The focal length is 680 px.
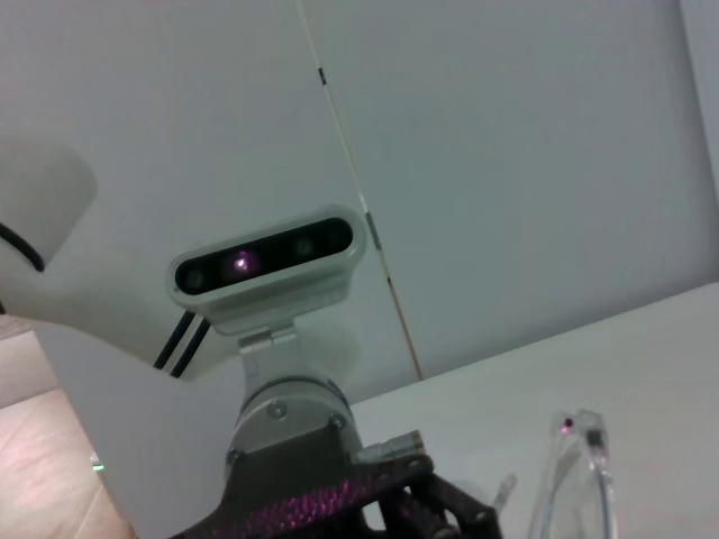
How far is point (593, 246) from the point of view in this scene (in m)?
0.768

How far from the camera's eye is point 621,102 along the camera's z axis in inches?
28.31

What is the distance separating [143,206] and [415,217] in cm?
28.3

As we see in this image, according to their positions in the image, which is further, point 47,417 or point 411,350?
point 47,417

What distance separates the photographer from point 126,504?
31.34 inches

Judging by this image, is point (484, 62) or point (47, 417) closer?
point (484, 62)

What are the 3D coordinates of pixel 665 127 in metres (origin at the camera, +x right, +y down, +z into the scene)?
(0.319, -0.154, 0.733)

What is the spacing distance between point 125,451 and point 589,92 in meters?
0.642

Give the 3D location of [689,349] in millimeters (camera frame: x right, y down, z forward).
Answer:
(318, 78, 679)

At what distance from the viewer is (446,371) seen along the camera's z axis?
2.603ft

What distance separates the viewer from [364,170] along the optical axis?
2.330ft

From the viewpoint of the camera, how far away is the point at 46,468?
7.369 ft

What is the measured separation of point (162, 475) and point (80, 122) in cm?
40.2

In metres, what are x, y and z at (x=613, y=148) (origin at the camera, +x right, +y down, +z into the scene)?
(0.265, -0.132, 0.735)

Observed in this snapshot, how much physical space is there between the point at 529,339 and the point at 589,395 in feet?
0.477

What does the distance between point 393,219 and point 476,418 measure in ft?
0.734

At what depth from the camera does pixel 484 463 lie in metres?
0.607

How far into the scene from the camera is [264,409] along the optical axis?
28.9cm

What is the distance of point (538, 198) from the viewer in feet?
2.436

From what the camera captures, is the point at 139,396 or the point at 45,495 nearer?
the point at 139,396

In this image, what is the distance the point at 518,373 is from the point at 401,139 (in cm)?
28.0
